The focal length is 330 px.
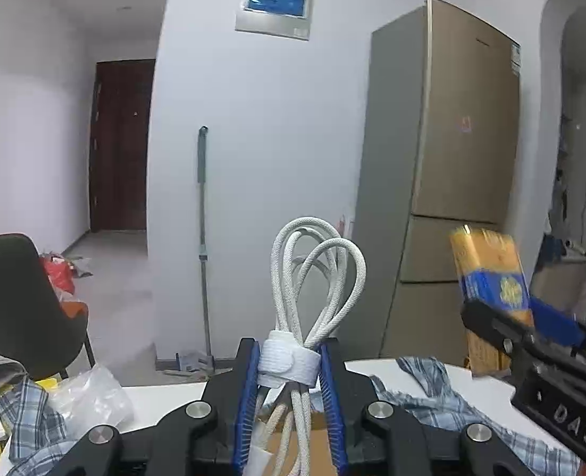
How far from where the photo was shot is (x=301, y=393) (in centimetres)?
10.7

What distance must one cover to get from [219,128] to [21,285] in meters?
0.956

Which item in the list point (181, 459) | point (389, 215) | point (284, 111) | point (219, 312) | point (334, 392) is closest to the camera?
point (181, 459)

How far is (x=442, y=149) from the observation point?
1.012 m

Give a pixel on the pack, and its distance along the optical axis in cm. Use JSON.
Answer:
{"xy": [495, 281], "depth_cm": 15.8}

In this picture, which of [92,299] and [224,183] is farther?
[92,299]

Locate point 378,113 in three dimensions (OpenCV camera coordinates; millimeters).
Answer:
(361, -530, 1282)

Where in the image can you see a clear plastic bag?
(92, 398)

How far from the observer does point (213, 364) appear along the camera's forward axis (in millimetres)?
1543

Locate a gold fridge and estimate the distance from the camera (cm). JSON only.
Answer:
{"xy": [458, 159], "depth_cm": 103.5}

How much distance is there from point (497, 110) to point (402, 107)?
39.2 cm

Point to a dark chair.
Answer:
(6, 303)

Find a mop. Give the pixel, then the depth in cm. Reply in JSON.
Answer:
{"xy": [203, 244], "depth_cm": 137.1}

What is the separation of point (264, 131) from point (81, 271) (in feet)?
7.220

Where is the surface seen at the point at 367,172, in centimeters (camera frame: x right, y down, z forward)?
(33.0, -29.4, 140.5)

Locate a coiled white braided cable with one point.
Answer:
(316, 276)

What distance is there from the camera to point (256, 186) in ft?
4.568

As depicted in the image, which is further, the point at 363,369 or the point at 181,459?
the point at 363,369

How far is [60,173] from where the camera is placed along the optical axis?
102.77 inches

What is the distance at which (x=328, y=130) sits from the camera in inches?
55.13

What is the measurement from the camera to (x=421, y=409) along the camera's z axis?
43.7 centimetres

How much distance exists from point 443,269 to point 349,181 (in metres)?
0.595

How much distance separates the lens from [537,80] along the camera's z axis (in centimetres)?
112.6
